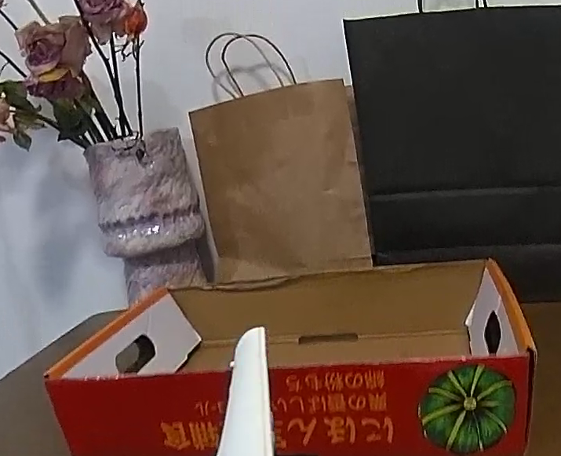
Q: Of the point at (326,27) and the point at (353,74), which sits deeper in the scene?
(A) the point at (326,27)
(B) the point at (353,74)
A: A
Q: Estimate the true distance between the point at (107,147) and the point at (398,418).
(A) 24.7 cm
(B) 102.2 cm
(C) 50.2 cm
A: C
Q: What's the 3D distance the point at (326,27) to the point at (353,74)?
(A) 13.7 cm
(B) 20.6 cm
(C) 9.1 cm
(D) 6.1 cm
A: A
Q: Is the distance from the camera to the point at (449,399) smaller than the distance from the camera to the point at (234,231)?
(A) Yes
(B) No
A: A
